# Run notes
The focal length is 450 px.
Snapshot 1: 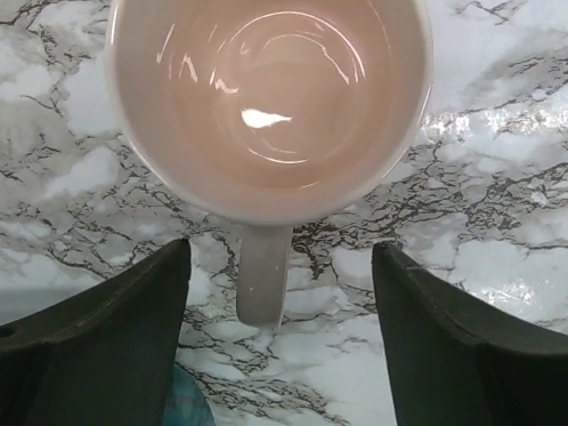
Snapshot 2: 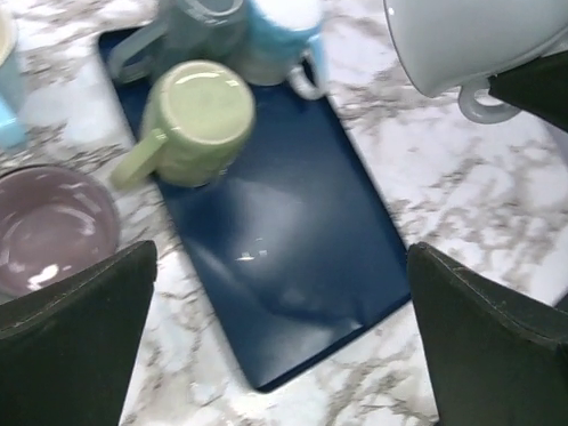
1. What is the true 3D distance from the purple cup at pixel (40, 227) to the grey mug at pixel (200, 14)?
about 20.1 cm
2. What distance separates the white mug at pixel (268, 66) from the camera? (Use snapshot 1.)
about 19.6 cm
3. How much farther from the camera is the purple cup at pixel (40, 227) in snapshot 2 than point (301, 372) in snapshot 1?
11.0 cm
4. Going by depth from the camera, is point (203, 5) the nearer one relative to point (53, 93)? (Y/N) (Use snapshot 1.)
Y
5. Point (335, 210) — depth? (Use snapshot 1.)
about 12.3 cm
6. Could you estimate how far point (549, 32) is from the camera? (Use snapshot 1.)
about 18.9 cm
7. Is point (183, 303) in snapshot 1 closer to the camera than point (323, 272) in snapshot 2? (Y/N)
Y
